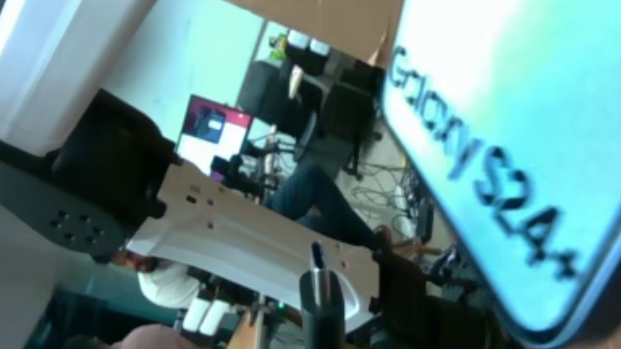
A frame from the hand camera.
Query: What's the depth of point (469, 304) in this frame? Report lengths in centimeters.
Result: Relative to the camera, point (469, 304) sits at a depth of 52.6 cm.
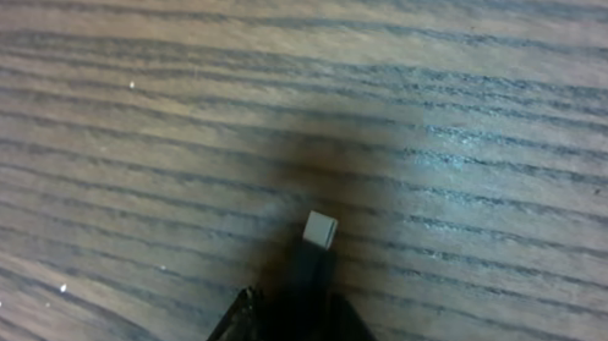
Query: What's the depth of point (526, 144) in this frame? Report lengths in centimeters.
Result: Relative to the camera, point (526, 144) sits at a depth of 9.8 cm.
